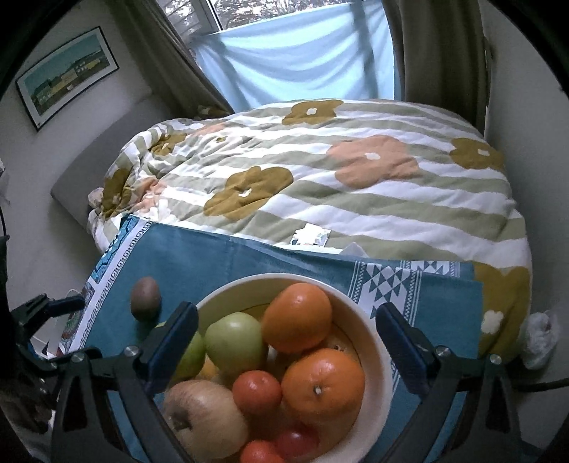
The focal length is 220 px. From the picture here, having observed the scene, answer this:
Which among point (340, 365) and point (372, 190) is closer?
point (340, 365)

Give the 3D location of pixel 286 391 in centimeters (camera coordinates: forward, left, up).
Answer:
(12.4, -0.1, -10.0)

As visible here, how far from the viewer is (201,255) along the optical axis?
28.6 cm

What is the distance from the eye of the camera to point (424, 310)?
0.162 metres

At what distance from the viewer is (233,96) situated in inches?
52.10

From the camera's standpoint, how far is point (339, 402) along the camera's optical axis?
10.6 centimetres

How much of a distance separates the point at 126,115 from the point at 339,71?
1439 mm

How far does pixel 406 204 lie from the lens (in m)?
0.462

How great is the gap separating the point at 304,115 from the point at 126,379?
41.11 inches

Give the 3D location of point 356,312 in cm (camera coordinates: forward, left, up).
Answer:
(15.5, -5.5, -5.3)

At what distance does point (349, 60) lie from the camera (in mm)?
882

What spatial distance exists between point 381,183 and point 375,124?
1.071ft

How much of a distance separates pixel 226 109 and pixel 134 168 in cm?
85.8

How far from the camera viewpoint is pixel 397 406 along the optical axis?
12.2cm

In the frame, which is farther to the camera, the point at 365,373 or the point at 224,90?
the point at 224,90

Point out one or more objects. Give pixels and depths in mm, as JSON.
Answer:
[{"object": "brown kiwi", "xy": [145, 298], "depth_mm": 229}, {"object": "cream bowl", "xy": [368, 323], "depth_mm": 147}, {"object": "pale apple", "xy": [203, 417], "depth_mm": 104}, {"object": "flowered quilt", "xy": [320, 178], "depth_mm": 589}]

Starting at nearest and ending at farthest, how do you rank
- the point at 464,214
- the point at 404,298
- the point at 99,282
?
the point at 404,298, the point at 99,282, the point at 464,214

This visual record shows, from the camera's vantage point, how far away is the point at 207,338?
0.159 m
